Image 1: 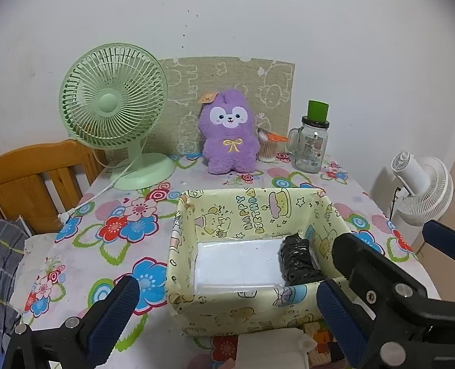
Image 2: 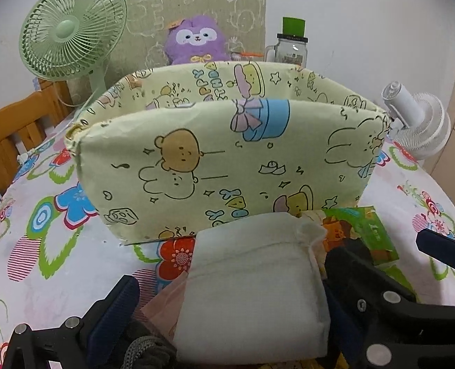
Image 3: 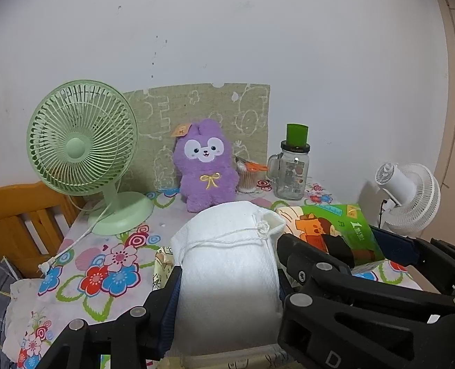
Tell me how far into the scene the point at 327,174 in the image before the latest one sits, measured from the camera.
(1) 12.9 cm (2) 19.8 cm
(1) 12.9 cm
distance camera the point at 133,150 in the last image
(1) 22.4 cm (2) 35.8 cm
(2) 35.8 cm
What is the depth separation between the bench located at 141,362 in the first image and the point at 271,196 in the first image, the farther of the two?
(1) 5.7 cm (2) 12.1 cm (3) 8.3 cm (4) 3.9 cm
(2) 12.1 cm
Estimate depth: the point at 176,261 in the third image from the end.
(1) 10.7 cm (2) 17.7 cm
(2) 17.7 cm
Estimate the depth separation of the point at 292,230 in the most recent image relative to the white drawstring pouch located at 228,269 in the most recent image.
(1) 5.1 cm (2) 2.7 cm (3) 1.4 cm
(2) 2.7 cm
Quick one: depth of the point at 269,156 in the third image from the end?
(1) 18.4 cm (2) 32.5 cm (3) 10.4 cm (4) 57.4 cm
(4) 57.4 cm
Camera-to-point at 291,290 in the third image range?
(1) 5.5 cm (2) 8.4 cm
(2) 8.4 cm
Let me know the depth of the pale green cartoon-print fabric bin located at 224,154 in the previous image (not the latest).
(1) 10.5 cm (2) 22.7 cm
(1) 10.5 cm
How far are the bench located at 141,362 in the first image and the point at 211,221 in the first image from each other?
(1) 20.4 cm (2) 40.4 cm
(1) 20.4 cm
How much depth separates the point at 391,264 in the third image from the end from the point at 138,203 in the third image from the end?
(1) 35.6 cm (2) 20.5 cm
(1) 35.6 cm
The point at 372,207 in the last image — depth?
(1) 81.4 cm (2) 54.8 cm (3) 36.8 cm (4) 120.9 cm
(1) 81.4 cm
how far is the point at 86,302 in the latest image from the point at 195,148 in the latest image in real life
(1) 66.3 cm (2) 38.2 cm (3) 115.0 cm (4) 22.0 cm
(2) 38.2 cm
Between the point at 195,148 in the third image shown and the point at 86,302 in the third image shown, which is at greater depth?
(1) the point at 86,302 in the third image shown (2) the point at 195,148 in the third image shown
(2) the point at 195,148 in the third image shown
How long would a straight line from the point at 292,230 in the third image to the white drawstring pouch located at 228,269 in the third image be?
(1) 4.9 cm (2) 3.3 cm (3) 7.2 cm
(1) 4.9 cm
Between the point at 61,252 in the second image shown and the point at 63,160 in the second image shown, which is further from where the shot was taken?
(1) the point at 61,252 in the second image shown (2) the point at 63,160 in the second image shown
(2) the point at 63,160 in the second image shown
